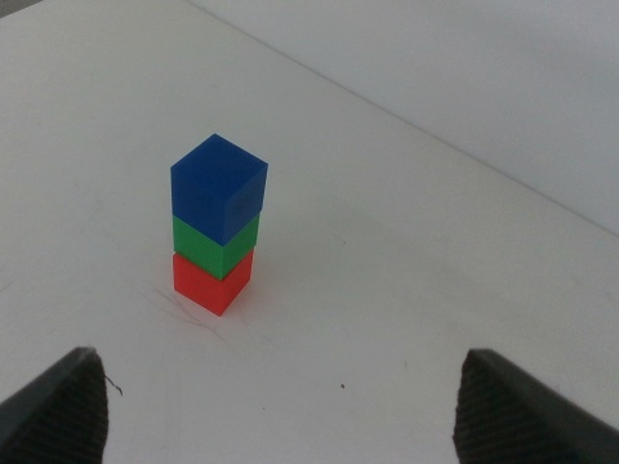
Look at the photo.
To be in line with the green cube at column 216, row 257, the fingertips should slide 4 cm left.
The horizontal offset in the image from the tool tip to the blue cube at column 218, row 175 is 3 cm left.
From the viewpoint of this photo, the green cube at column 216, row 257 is 45 cm away.
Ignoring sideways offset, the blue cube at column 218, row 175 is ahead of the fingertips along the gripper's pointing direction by 30 cm.
